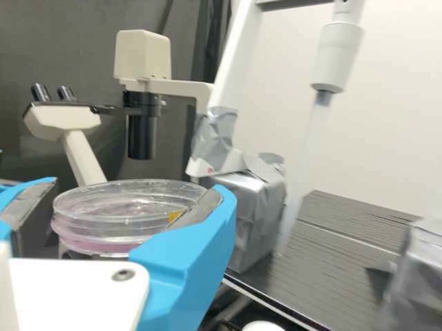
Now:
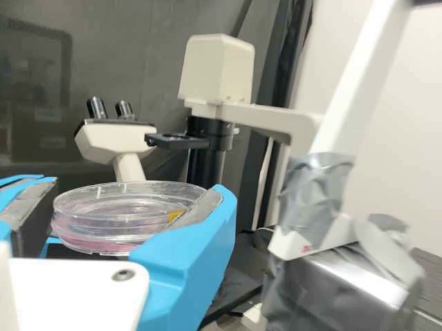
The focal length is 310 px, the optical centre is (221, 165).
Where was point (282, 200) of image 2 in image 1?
[193, 141]
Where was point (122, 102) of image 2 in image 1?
[63, 87]
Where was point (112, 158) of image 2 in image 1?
[60, 135]
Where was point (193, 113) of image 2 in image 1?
[126, 88]
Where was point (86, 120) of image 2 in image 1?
[33, 102]
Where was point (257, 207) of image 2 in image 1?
hidden
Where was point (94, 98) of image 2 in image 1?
[37, 84]
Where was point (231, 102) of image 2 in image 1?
[155, 78]
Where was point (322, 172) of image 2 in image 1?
[214, 118]
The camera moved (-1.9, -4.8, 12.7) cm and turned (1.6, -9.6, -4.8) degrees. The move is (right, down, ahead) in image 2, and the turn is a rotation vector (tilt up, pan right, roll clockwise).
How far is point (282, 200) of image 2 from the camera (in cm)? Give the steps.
Same point in image 1: (193, 141)
Lens distortion: small
Corrected for the turn = (193, 141) rotated by (-1.6, 9.6, 4.8) degrees = (247, 150)
Parallax in y = 150 - 200 = -50 px
Pixels from centre = 150 - 165 = -15 px
Depth = (focal length * move down - pixels from centre * move ahead) / parallax = (310 * (-4.8) - (-15) * 12.7) / (-50) = (-1488 - (-190.5)) / (-50) = -1297.5 / (-50) = 25.9 cm
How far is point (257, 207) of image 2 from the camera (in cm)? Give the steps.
Same point in image 1: hidden, so can't triangulate
Depth ≈ 117.6 cm
